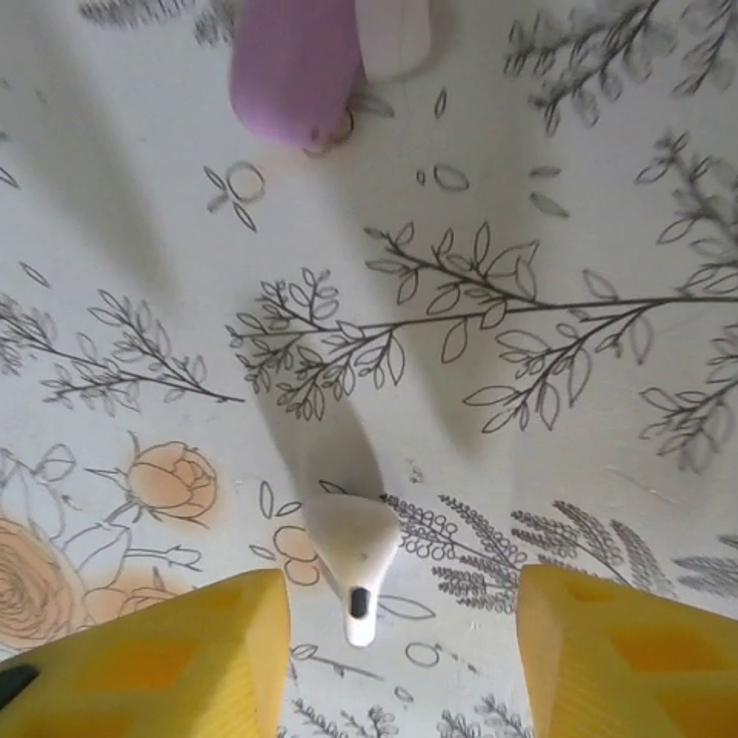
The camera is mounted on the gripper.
Next target the lilac oval case at pixel (297,53): what gripper-frame move gets the fingertips there? Answer in metres. Round it.

0.01 m left, 0.08 m up and 0.01 m forward to reach the lilac oval case at pixel (297,53).

How much reach is still needed along the approach axis to get level with the pale white earbud at pixel (352,531)? Answer in metres. Round it.

Something like 0.01 m.

